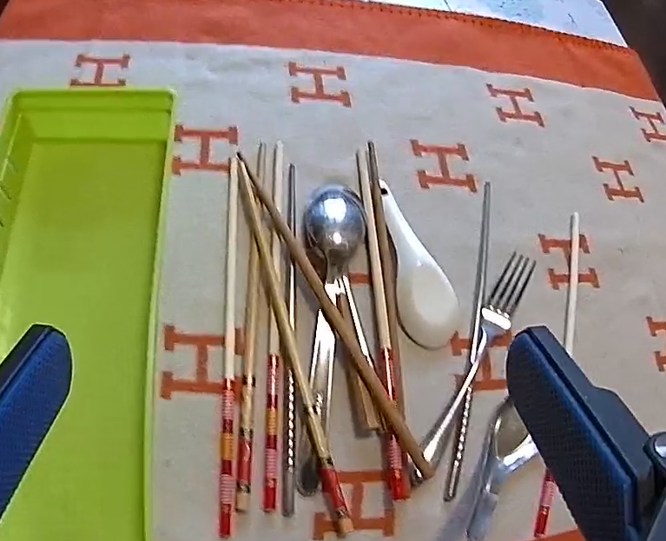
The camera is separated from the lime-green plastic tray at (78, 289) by 304 mm.
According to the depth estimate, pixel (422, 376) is 328 mm from the camera.
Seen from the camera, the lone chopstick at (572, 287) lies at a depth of 371 mm.
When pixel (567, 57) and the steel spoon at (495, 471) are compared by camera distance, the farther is pixel (567, 57).
